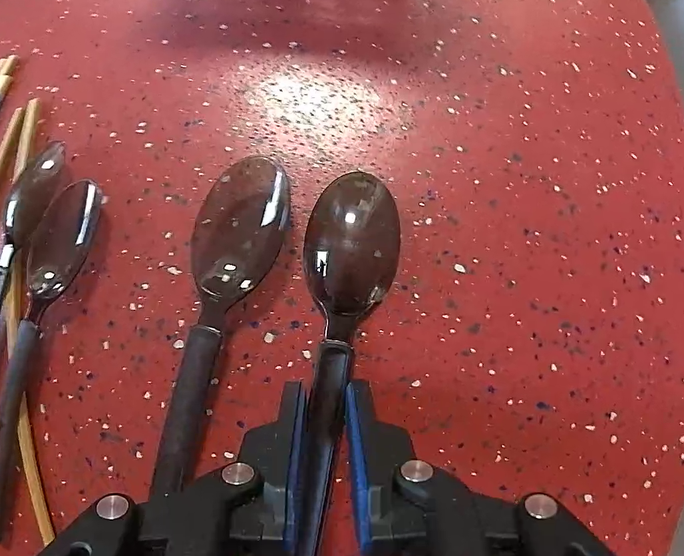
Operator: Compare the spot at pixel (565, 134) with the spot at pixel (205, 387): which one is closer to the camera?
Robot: spot at pixel (205, 387)
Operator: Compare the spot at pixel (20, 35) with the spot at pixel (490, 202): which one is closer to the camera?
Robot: spot at pixel (490, 202)
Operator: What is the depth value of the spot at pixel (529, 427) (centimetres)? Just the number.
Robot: 12.1
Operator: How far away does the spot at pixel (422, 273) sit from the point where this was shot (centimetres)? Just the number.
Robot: 13.4
